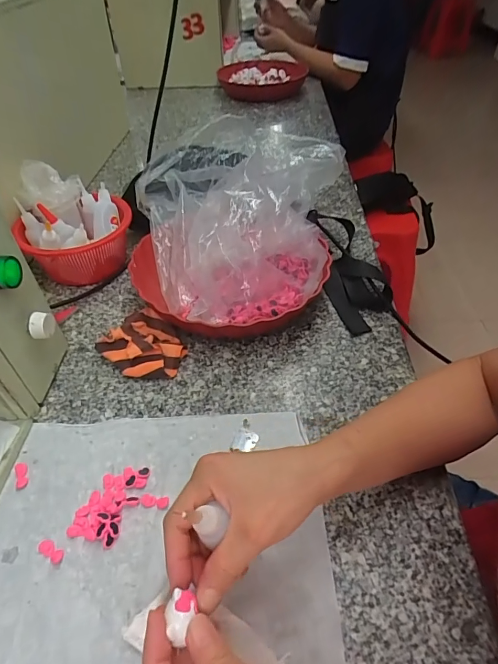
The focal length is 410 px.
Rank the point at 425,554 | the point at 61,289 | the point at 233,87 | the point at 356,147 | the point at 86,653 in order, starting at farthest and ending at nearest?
the point at 356,147
the point at 233,87
the point at 61,289
the point at 425,554
the point at 86,653

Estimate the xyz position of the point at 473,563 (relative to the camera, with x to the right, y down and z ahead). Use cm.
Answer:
(17.1, 17.7, 31.3)

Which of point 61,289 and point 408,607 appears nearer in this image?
point 408,607

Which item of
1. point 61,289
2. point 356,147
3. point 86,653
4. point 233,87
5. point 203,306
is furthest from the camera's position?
point 356,147

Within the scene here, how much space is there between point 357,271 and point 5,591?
1.566 feet

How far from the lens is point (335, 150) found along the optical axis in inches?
24.69

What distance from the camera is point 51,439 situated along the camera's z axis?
1.300 ft

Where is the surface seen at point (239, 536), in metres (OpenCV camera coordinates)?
(-0.005, 0.119, 0.238)

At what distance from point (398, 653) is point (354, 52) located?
1.322 metres

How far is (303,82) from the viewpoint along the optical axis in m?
1.154

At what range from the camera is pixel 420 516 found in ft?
1.106

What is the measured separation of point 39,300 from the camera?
1.322 ft

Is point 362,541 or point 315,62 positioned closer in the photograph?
point 362,541

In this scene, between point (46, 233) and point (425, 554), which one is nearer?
point (425, 554)

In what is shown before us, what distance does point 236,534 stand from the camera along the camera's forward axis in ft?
0.785

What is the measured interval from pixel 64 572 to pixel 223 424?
174 mm

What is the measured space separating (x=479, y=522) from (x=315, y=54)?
1.230 m

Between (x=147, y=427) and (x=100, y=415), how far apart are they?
0.172ft

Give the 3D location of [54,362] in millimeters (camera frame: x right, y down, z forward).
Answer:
(-213, 34, 451)

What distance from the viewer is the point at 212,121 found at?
601 millimetres

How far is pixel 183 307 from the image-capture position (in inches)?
19.23

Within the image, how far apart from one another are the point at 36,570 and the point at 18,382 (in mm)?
161

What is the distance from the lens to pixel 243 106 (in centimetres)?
107.3
